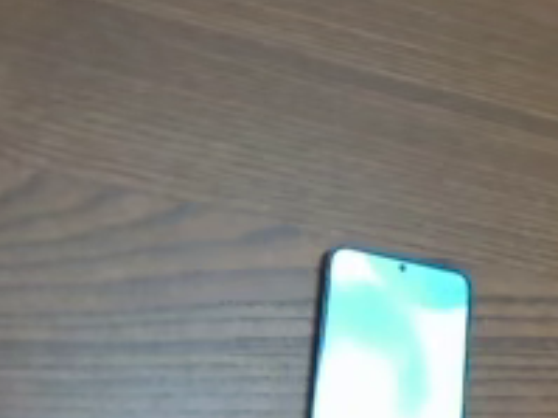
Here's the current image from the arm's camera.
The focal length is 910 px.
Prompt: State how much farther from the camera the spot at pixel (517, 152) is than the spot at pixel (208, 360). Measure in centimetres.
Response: 9.1 centimeters

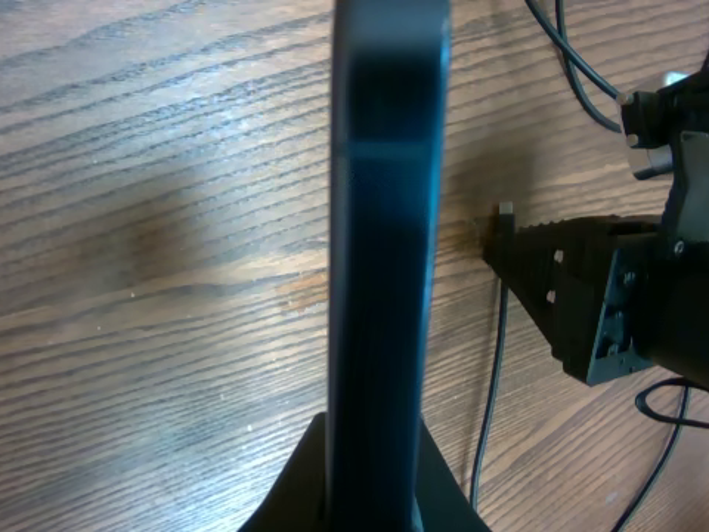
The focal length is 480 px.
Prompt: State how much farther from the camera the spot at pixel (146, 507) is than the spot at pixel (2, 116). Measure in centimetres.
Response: 4.0 centimeters

